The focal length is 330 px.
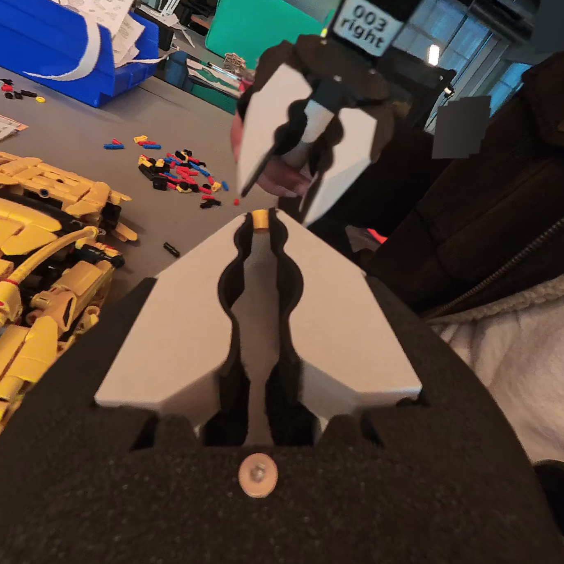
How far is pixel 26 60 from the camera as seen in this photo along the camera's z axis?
365mm

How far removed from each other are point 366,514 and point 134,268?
9.66 inches

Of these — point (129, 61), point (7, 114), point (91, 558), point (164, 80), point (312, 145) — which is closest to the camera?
point (91, 558)

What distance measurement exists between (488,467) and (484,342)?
21.6 cm

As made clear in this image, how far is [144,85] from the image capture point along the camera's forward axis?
55.8 centimetres

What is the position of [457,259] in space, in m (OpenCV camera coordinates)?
(0.139, -0.021, 0.271)

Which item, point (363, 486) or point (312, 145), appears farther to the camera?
point (312, 145)

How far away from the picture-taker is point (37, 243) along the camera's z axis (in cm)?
14.8

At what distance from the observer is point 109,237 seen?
0.26 meters

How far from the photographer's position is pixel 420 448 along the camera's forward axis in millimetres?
62

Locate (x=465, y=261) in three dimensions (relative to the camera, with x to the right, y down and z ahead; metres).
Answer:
(0.143, -0.020, 0.268)

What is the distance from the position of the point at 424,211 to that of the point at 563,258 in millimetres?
121

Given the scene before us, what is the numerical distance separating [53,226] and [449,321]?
284 mm

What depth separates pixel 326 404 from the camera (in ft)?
0.24

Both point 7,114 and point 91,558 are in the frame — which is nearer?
point 91,558

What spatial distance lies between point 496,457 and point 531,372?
18.2 centimetres

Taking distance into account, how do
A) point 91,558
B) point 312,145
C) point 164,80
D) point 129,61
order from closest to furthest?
point 91,558, point 312,145, point 129,61, point 164,80

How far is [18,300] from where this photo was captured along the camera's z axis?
0.449 ft

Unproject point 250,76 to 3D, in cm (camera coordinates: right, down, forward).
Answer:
(-11.4, -71.8, 105.5)

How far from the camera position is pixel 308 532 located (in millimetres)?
49

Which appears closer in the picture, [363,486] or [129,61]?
[363,486]

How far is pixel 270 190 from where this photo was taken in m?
0.27

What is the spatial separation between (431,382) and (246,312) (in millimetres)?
218
